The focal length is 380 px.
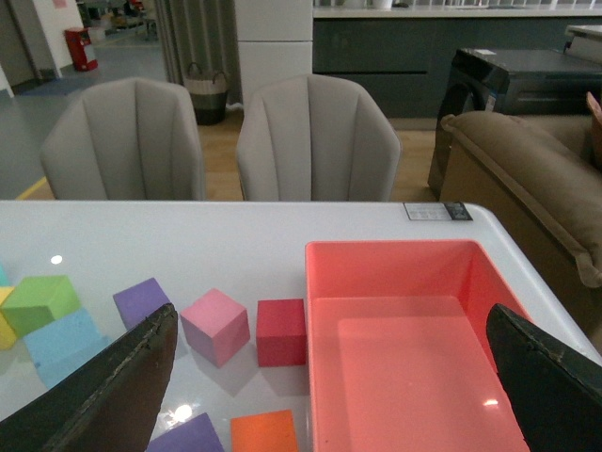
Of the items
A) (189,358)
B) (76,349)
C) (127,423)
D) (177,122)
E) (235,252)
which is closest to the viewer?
(127,423)

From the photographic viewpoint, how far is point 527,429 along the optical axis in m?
0.085

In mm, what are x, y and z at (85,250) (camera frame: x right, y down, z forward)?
(-410, 39, 706)

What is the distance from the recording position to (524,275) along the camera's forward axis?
0.654m

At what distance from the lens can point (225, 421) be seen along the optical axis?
432 millimetres

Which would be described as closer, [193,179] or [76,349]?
[76,349]

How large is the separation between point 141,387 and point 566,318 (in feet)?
2.182

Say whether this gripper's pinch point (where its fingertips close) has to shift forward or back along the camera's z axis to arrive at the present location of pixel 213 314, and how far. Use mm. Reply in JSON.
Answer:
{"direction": "forward", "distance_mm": 383}

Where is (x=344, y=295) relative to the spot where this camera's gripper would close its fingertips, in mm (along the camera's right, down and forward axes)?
(60, 79, 487)

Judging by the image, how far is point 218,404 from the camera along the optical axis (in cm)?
44.9

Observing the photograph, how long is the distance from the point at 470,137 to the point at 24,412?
162.5cm

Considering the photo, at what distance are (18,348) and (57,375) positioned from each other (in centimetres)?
14.9

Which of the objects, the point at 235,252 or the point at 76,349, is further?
the point at 235,252

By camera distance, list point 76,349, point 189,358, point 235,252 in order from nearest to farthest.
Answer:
point 76,349 → point 189,358 → point 235,252

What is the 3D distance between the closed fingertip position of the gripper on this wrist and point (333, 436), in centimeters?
37.4

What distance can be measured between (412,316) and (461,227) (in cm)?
31.4

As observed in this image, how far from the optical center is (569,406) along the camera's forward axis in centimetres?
7.3

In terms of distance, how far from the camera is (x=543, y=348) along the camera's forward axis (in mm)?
80

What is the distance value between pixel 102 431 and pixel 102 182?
4.119 feet

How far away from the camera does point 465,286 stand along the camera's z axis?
56.5 centimetres

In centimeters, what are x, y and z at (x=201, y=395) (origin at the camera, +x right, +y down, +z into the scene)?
(-12.2, 20.3, 45.8)

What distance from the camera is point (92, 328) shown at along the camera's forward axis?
1.453 feet

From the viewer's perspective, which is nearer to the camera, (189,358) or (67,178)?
(189,358)

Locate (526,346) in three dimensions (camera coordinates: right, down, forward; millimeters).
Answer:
(50, 26, 83)

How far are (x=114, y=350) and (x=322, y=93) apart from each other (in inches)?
40.59

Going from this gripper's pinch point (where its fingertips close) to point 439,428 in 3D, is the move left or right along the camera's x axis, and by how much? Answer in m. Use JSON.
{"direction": "right", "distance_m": 0.149}

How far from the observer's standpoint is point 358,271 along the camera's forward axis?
0.561 m
